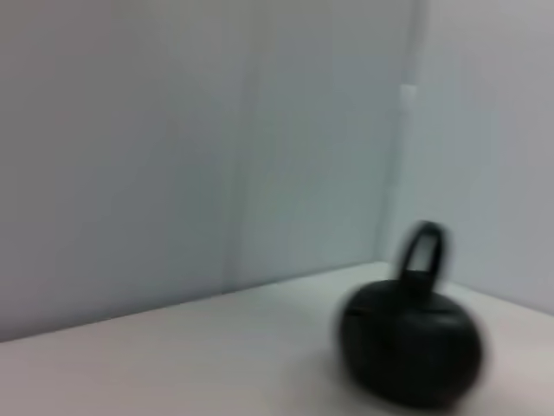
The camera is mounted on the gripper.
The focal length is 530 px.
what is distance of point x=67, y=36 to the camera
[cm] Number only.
42.9
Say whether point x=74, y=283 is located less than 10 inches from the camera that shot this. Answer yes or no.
no
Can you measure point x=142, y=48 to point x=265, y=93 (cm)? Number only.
17.5
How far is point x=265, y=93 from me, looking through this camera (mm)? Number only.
617
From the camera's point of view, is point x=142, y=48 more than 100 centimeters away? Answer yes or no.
no
